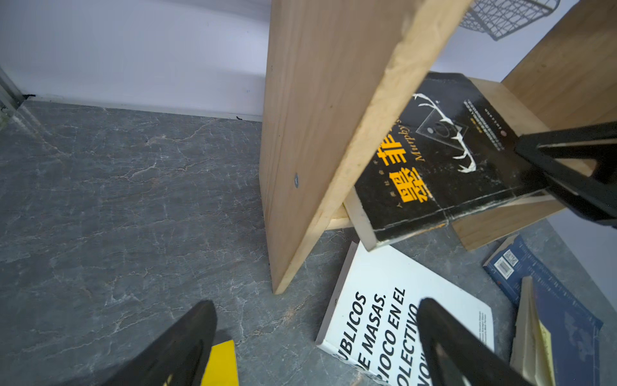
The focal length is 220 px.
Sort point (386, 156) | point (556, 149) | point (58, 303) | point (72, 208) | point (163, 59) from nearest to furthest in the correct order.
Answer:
point (386, 156), point (556, 149), point (58, 303), point (72, 208), point (163, 59)

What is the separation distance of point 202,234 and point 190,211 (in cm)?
4.2

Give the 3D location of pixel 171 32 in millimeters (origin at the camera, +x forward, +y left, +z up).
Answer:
(358, 234, 243)

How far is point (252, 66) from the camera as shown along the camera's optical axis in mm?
423

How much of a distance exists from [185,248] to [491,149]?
1.238 ft

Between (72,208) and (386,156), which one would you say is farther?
(72,208)

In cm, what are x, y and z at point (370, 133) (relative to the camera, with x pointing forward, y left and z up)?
(8.2, -2.2, 2.0)

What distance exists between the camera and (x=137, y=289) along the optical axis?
0.269 meters

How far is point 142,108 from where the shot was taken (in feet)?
1.392

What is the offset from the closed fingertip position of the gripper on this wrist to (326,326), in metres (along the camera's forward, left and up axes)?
(0.178, -0.018, -0.108)

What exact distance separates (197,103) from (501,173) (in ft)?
1.674

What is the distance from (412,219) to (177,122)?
0.454 m

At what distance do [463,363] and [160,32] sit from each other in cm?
50.5

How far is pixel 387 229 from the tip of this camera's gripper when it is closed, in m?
0.065

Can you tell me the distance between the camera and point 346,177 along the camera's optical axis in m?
0.103

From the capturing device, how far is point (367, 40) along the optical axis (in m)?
0.068

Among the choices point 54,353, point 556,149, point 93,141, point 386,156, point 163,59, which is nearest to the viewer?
point 386,156

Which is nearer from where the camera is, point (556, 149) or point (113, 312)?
point (556, 149)

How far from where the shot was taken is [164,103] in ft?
1.445

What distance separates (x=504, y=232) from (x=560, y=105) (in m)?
0.192

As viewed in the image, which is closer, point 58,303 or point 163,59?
point 58,303

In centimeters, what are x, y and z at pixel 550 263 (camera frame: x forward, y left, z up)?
(47.5, -52.4, -15.2)

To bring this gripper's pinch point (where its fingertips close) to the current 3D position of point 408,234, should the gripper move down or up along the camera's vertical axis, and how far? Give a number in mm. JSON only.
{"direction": "up", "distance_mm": 26}

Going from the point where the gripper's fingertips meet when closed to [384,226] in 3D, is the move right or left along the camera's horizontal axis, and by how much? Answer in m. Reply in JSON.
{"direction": "right", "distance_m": 0.044}

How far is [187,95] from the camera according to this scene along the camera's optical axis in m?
0.439

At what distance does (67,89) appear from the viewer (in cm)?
39.0

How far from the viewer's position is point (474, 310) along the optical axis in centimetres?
31.8
